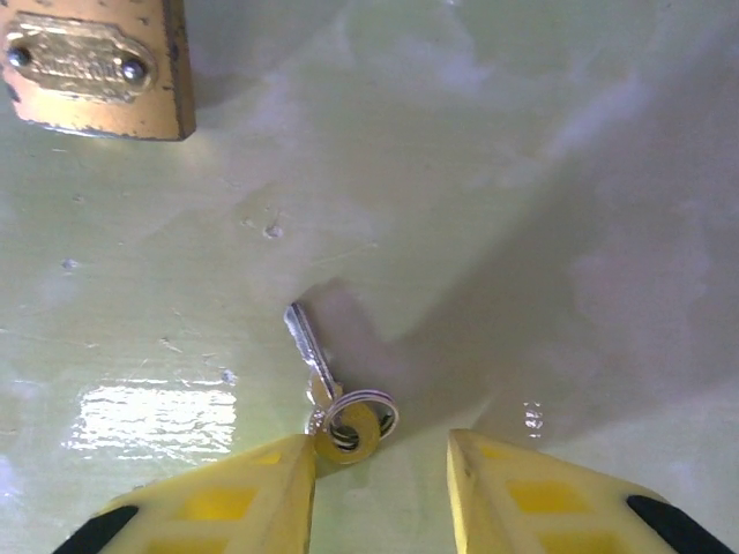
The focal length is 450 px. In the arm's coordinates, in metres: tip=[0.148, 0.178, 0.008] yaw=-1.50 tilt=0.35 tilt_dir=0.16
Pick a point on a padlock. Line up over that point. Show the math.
Padlock: pixel (96, 68)
Where the gripper would land: (381, 452)
Gap right in the image: about -0.044 m
Gap up in the image: about 0.072 m
Image right, in the arm's axes = (cos(yaw), sin(yaw)) = (cos(-1.50), sin(-1.50)) = (0.071, -0.997)
Image up, in the arm's axes = (-sin(yaw), cos(yaw)) = (0.997, 0.071)
Move = gap right * image right + gap up * image up = -0.044 * (0.071, -0.997) + 0.072 * (0.997, 0.071) = (0.069, 0.049) m
New position = tip + move = (0.148, 0.178) + (0.069, 0.049) = (0.217, 0.227) m
Length of the move = sqrt(0.069^2 + 0.049^2) = 0.085 m
Lined up before the move (within 0.02 m)? 0.085 >= 0.02, so no
